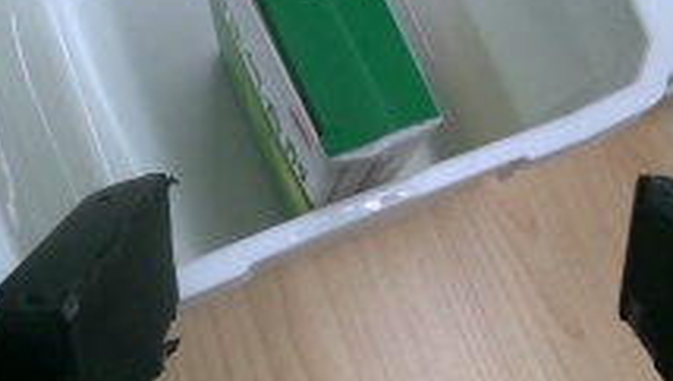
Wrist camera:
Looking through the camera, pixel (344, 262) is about 0.283 m away.
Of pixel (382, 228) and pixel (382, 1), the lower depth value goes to pixel (382, 1).
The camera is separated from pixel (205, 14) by 0.297 m.
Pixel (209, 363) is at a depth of 0.270 m.
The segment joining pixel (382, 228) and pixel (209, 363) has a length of 0.088 m.
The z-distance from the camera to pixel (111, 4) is 0.295 m.
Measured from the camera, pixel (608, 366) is 0.284 m away.
